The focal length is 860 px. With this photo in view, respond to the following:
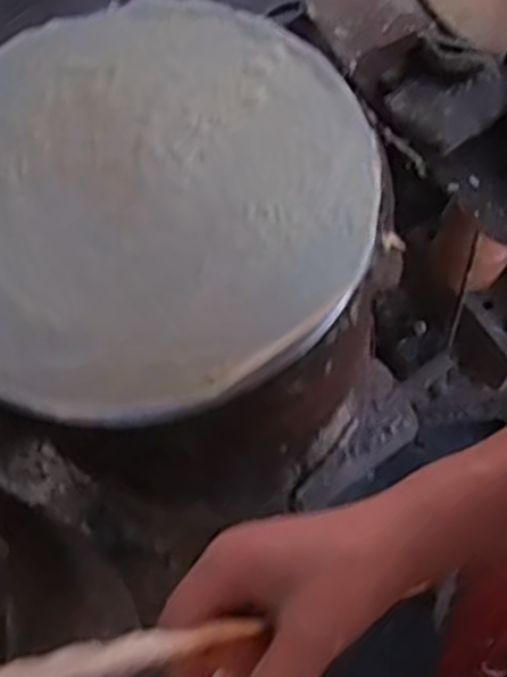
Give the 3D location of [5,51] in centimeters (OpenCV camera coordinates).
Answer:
(-21.4, -24.7, 74.7)

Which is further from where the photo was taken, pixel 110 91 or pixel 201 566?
pixel 110 91

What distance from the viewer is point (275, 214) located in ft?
2.18

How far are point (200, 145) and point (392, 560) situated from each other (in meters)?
0.43

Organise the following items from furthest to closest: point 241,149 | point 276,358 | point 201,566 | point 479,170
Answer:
point 479,170
point 241,149
point 276,358
point 201,566

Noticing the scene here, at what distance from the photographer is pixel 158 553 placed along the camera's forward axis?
3.324 feet

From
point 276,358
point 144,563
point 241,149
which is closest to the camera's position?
point 276,358

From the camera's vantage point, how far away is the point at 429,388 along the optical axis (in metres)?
1.15

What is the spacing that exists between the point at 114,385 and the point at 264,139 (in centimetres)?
23.1

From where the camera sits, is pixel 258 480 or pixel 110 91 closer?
pixel 110 91

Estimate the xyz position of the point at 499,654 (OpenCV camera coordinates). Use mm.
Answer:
(173, 221, 607)

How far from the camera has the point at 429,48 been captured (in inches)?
32.43

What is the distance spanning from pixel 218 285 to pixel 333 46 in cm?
36.4

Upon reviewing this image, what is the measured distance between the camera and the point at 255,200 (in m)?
0.67

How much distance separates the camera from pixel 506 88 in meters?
0.79

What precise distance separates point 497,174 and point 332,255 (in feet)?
0.81

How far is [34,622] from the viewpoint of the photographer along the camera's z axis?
62.9 cm

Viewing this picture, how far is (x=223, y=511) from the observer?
0.94 metres

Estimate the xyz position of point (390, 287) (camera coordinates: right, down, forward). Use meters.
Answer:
(0.110, -0.041, 0.688)

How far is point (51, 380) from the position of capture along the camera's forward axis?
631mm

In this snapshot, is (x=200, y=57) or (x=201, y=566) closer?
(x=201, y=566)

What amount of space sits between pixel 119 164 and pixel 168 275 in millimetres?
108

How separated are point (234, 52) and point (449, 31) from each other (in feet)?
0.92
